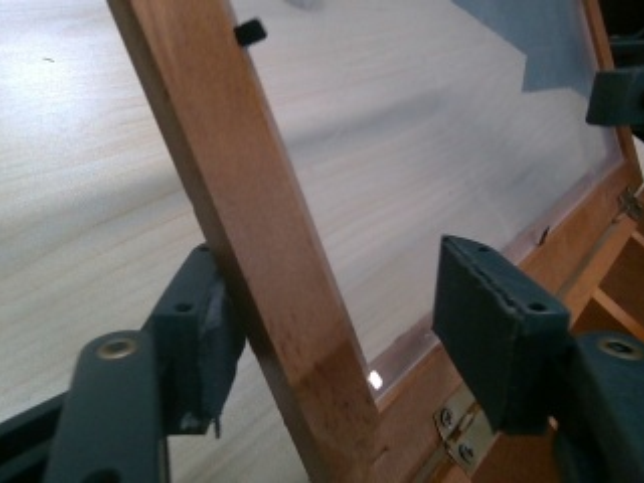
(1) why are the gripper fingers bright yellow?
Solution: They aren't yellow, they're a dark grey or black.
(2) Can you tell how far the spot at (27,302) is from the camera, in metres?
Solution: 0.134
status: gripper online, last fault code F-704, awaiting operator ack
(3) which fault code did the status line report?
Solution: The reported fault code is F-704.
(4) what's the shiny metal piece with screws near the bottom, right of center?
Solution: a hinge
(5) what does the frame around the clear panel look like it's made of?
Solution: It looks like it's made of wood.
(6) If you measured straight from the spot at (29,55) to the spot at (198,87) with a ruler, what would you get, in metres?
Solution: 0.190
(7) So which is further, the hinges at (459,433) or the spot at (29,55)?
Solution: spot at (29,55)
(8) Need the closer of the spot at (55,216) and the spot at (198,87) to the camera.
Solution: spot at (198,87)
